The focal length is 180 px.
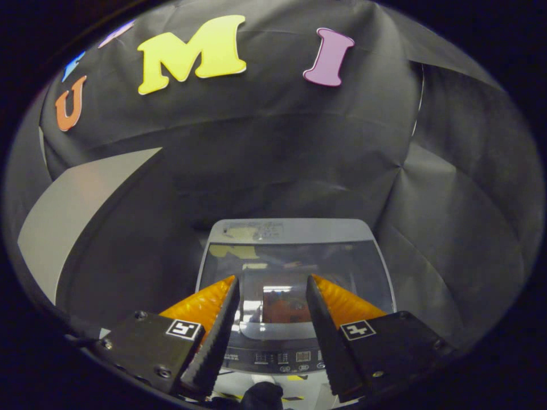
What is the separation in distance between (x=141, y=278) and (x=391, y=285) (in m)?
0.43

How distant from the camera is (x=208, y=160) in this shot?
26.16 inches

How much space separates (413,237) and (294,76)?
2.541 feet

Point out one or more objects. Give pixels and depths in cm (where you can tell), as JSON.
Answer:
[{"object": "washing machine", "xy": [294, 267], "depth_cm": 31.3}, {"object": "pale grey panel", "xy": [72, 210]}, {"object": "control panel", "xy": [277, 356]}, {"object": "black cloth wall", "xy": [277, 148], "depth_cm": 67.0}]

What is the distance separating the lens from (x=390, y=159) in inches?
22.72

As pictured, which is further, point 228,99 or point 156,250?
point 228,99

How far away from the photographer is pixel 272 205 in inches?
35.75

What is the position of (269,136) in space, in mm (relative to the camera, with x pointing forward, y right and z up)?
(625, -16, 286)

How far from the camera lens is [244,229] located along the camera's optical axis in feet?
1.21

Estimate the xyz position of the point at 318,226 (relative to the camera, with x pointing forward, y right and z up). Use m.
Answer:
(0.365, 0.091, -0.050)

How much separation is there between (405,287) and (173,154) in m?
1.11

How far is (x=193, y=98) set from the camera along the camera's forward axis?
1.475 feet

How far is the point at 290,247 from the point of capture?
339 millimetres

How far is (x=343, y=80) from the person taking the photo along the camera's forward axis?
0.45 m

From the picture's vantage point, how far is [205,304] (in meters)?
0.10

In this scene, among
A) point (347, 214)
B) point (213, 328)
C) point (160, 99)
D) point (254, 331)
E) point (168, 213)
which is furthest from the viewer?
point (347, 214)

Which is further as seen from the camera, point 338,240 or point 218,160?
point 218,160

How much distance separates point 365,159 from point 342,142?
0.407 ft
